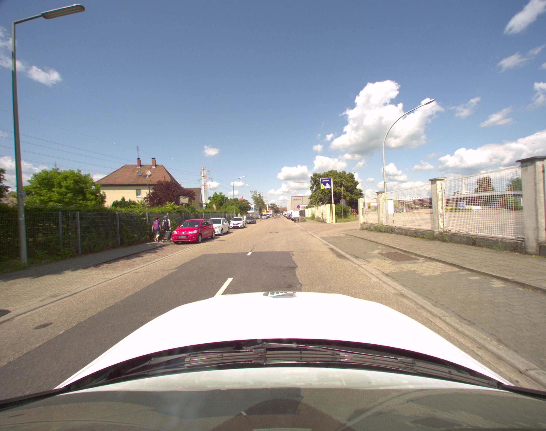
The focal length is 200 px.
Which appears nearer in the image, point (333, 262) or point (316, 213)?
point (333, 262)

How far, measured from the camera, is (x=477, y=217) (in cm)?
650

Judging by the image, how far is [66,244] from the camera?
877 centimetres

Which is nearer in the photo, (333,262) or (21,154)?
(333,262)

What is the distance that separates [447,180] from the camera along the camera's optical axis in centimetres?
760

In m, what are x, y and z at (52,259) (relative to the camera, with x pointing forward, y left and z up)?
(8.16, 8.96, -1.80)

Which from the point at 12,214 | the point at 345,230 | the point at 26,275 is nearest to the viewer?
the point at 26,275

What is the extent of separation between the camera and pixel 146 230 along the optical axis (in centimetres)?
1355

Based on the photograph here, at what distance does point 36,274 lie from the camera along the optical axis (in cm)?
643

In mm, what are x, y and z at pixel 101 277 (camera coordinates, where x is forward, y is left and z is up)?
(6033, 5167, -1843)

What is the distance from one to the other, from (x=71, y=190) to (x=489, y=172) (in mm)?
33828

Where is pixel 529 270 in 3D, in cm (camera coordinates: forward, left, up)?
(414, -512, -112)

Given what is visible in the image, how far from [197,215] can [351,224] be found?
56.2ft

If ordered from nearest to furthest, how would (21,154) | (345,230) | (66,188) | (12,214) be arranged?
(21,154), (12,214), (345,230), (66,188)

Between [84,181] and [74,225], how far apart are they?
22427 mm

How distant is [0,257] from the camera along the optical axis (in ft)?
23.6

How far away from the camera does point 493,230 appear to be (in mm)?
6086

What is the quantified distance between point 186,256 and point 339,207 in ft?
84.3

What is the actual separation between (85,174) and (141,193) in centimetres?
752

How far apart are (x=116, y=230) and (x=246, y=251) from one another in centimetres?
817

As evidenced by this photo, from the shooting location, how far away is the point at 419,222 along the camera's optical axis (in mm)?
9236

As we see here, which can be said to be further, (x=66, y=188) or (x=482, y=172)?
(x=66, y=188)

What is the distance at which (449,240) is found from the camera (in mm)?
7460
